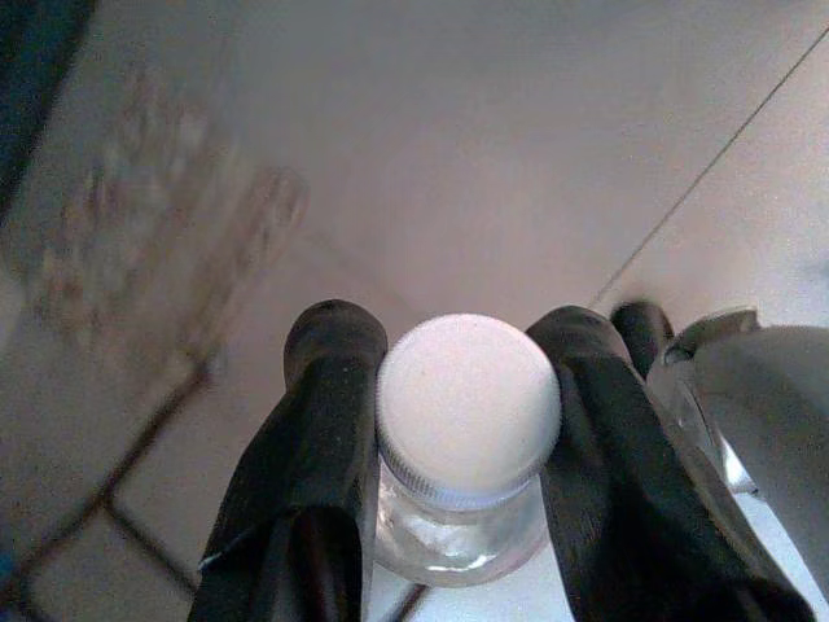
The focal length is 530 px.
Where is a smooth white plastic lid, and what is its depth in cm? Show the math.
Location: (468, 388)
Edge pixels: (468, 315), (468, 508)
Size in pixels = 508 - 315 = 193 px
Real size ≈ 2.9 cm
Distance from the camera = focal length · real size / size in pixels = 530 · 2.9 / 193 = 8.0 cm
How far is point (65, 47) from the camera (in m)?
0.749
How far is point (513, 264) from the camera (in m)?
0.619
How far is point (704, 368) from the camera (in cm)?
27.6
